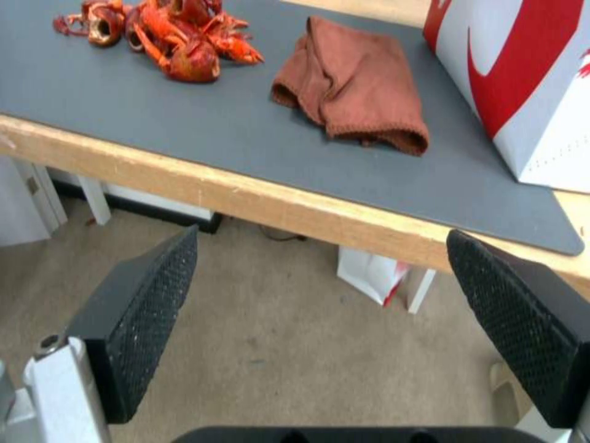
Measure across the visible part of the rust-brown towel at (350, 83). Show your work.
Actual span ~ 13.1 cm
Opposite edges: (283, 65), (420, 103)
Apparent span = sqrt((420 - 283)**2 + (103 - 65)**2) = 142 px
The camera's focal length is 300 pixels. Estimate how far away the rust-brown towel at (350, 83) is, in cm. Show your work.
Distance from the camera = focal length * actual span / apparent span = 300 * 13.1 / 142 = 27.7 cm
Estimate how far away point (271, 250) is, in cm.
114.5
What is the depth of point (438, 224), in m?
0.202
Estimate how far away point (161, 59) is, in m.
0.290
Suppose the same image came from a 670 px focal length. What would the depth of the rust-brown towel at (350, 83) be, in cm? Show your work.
Distance from the camera = focal length * actual span / apparent span = 670 * 13.1 / 142 = 61.8 cm
